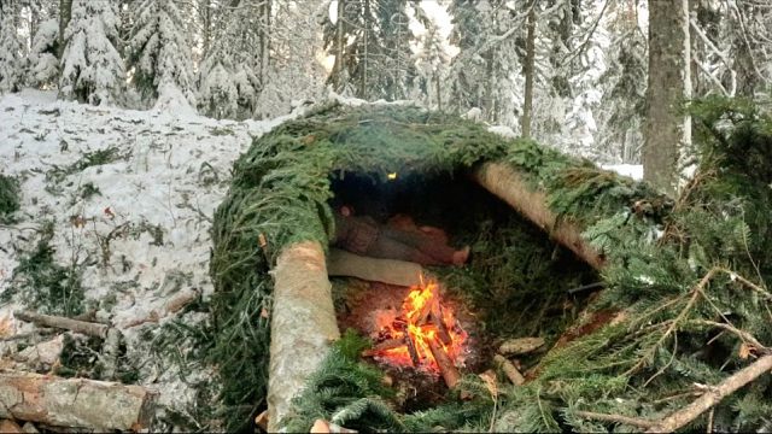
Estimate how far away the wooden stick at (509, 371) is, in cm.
443.4
